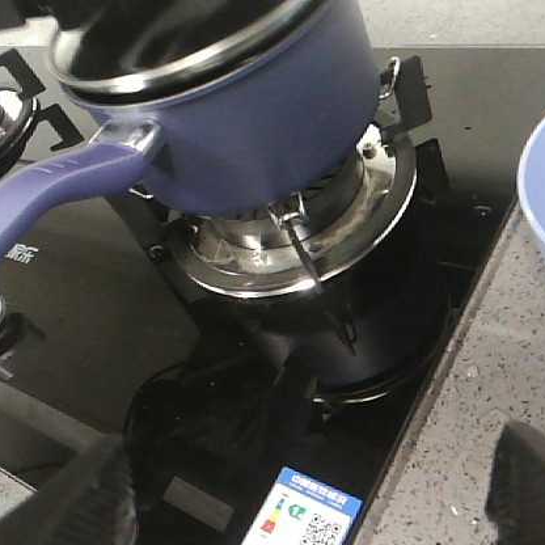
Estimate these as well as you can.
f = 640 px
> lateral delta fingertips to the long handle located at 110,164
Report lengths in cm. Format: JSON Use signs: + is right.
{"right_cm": -9.0}
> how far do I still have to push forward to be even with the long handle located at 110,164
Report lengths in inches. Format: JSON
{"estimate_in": 7.7}
